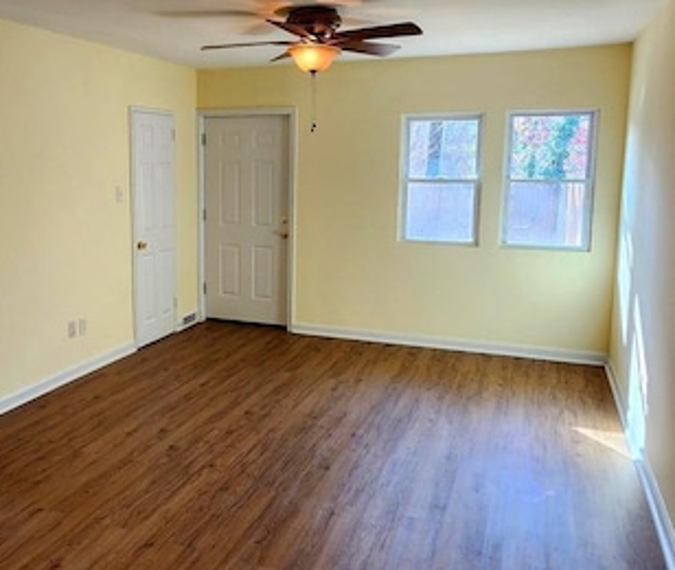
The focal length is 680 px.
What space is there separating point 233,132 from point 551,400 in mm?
3520

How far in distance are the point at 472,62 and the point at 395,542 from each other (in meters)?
3.94

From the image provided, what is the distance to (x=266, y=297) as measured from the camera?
6.50 metres

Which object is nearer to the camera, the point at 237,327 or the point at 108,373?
the point at 108,373

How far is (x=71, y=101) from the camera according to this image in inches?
176

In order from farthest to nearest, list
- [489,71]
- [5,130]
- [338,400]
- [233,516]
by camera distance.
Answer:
[489,71] > [338,400] > [5,130] > [233,516]

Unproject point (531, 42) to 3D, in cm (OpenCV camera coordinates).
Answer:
(134, -173, 511)

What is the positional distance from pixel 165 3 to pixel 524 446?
3.15 meters

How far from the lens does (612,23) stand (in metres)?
4.48

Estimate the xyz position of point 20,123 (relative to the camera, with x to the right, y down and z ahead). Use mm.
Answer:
(-2000, -1015, 4015)

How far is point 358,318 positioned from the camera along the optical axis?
6.23 metres

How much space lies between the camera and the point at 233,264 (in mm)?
6529

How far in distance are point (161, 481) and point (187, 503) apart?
0.26m

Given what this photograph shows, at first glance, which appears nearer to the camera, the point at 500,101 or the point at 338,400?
the point at 338,400

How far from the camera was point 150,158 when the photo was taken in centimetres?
553

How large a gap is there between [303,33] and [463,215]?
105 inches

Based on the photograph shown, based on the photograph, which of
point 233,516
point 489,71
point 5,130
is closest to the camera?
point 233,516

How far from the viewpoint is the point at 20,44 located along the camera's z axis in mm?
3955

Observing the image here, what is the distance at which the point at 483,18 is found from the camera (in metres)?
4.18

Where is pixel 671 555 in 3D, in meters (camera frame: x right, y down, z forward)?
(1.29, 1.07, 2.97)

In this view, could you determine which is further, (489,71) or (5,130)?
(489,71)

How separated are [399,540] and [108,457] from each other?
1604mm

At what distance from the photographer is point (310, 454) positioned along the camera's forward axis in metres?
3.80
